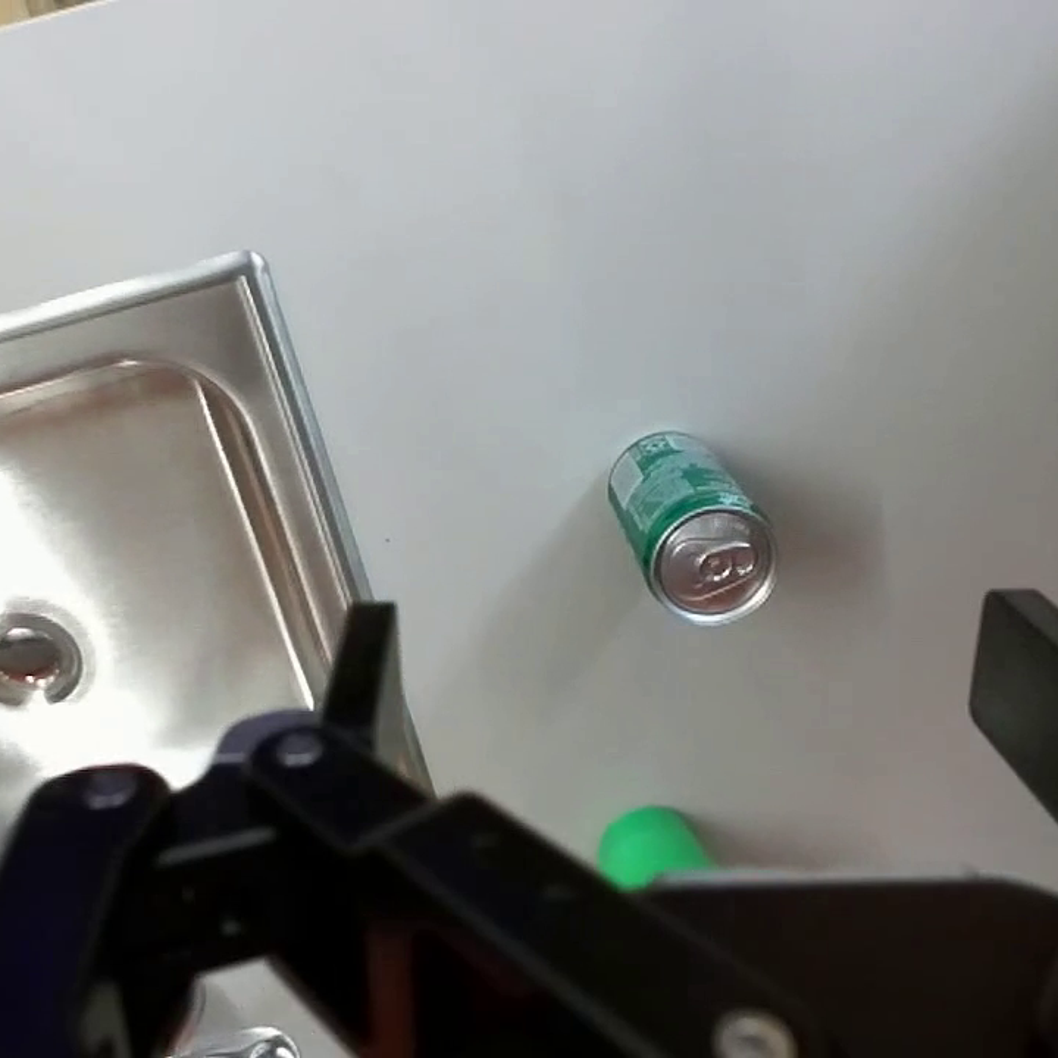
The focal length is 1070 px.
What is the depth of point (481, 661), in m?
0.569
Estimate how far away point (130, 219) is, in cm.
47.6
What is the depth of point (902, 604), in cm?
57.2
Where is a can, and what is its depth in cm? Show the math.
Pixel: (694, 526)
Endpoints: (635, 553), (751, 499)
Size in the image = √((751 - 635)² + (553 - 499)²) = 128 px
Actual size ≈ 5.2 cm
Depth = focal length × actual size / size in the image = 1070 × 5.2 / 128 = 43.5 cm
